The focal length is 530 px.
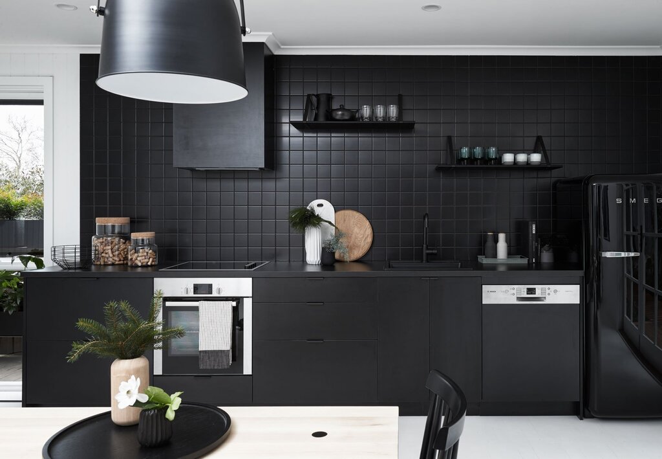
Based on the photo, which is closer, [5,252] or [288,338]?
[288,338]

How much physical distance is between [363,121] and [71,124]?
7.26 ft

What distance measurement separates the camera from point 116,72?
1.14m

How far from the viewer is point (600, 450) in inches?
117

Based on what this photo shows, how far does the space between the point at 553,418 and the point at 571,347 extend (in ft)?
1.62

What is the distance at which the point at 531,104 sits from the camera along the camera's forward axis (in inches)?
159

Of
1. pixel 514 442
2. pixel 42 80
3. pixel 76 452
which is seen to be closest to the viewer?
pixel 76 452

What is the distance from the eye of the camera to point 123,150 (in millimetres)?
4055

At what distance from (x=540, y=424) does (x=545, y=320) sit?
2.16ft

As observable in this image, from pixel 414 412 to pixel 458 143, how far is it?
199 cm

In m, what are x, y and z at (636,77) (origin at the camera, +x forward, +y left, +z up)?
(4.03, -2.33, 1.16)

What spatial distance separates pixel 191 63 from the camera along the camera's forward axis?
114 cm

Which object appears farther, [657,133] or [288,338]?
[657,133]

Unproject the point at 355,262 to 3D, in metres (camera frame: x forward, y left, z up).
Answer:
(3.95, -0.19, -0.25)

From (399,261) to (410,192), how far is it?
58 cm

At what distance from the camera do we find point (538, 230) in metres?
4.05

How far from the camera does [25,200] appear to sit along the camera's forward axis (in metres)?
4.16

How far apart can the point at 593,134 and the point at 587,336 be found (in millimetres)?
1602

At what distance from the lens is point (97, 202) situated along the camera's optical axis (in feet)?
13.3

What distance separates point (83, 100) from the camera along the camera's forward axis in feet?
13.2

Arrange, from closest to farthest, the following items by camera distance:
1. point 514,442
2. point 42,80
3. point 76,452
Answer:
1. point 76,452
2. point 514,442
3. point 42,80

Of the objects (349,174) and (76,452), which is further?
(349,174)

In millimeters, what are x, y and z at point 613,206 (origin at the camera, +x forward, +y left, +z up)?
(3238, -1733, 143)
